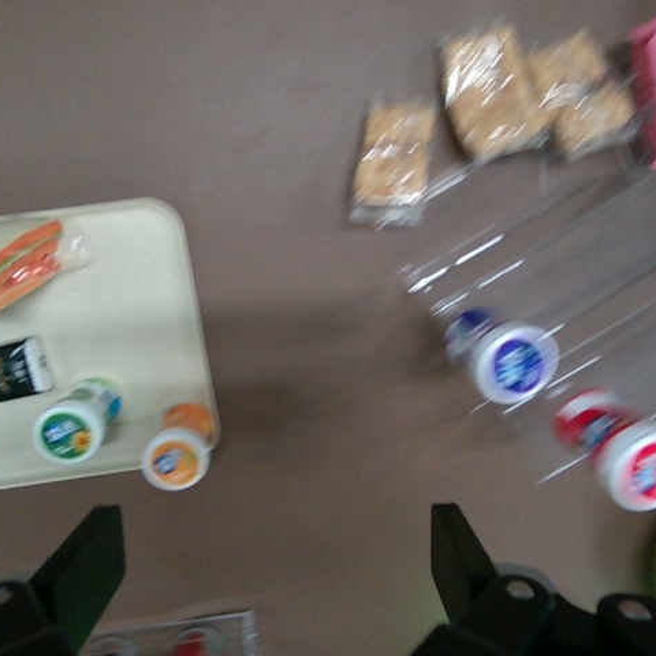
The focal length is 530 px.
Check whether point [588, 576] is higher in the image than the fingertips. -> no
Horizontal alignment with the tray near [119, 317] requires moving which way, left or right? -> left
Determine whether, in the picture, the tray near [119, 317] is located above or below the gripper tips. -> above
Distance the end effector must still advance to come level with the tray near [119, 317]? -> approx. 36.3cm
